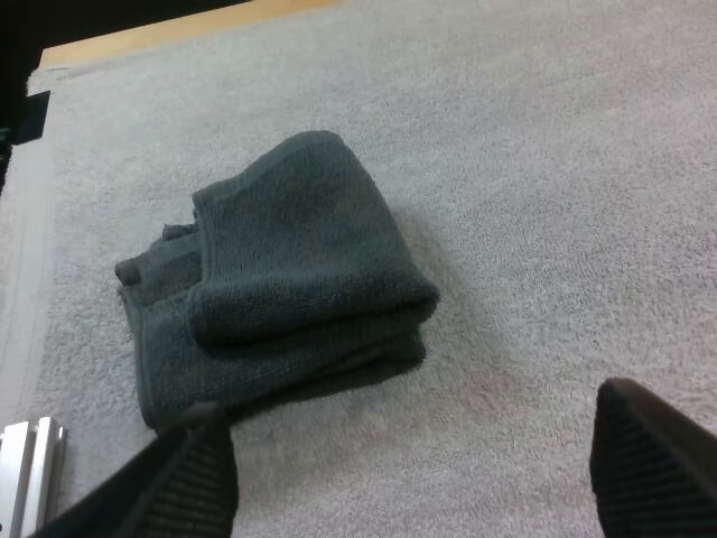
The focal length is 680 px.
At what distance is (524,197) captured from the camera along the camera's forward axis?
16.60 inches

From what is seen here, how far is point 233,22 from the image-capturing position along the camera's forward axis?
1.994ft

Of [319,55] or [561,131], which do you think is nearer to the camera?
[561,131]

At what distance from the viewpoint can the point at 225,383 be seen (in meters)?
0.31

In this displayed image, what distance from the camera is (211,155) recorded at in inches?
19.37

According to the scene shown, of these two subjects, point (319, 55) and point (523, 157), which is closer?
point (523, 157)

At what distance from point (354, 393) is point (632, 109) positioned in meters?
0.27

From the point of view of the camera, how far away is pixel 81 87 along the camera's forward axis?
0.57 m

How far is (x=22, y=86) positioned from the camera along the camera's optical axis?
0.59 meters

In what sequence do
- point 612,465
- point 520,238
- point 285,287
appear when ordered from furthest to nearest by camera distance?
point 520,238
point 285,287
point 612,465

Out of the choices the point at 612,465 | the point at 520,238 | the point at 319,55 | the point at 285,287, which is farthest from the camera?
the point at 319,55

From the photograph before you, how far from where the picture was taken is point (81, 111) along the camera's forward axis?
0.55 m

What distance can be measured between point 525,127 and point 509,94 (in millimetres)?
38

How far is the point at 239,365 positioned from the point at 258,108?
0.871 ft

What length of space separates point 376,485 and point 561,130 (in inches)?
10.57

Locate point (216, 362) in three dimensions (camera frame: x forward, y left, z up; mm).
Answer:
(320, 73, -38)

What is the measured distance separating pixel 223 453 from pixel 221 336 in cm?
22.5

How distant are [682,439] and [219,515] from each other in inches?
2.45

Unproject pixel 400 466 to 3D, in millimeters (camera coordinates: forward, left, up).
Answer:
(321, -13, -87)

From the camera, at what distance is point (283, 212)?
1.216 feet

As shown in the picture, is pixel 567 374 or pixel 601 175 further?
pixel 601 175

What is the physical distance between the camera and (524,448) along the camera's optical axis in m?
0.32

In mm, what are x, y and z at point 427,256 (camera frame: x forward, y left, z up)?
(403, -32, 15)
